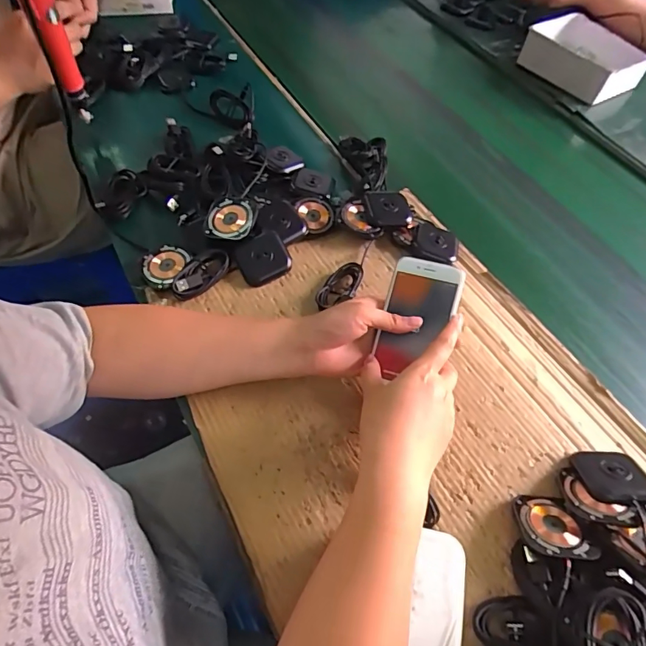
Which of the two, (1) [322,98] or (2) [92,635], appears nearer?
(2) [92,635]

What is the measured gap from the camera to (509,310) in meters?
0.546

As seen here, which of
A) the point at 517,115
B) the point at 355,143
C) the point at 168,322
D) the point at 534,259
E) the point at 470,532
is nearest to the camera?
the point at 470,532

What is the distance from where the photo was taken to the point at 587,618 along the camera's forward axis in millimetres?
316

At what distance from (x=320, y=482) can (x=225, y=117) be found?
0.574m

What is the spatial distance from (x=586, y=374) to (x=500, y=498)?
18.3 centimetres

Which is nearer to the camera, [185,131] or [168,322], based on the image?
[168,322]

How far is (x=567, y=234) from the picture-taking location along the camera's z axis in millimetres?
634

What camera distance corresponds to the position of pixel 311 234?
0.575m

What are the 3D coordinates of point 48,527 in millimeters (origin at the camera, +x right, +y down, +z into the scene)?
(-167, 124, 280)

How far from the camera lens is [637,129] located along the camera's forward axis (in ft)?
2.471

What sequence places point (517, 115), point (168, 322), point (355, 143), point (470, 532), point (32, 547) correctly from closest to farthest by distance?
1. point (32, 547)
2. point (470, 532)
3. point (168, 322)
4. point (355, 143)
5. point (517, 115)

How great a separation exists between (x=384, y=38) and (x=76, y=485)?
0.948 meters

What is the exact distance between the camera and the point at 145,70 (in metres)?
0.768

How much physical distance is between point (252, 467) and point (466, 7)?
1.026 meters

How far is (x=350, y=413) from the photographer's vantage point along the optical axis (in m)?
0.460

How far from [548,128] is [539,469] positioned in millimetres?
583

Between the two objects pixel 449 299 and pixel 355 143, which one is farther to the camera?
pixel 355 143

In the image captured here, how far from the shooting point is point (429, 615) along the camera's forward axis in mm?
345

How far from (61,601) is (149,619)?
0.069 metres

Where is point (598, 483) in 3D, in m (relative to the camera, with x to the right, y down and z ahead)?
(0.240, 0.140, 0.402)

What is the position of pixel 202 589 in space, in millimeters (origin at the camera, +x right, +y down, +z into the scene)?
(-119, 265, 459)

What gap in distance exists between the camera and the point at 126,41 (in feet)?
2.669
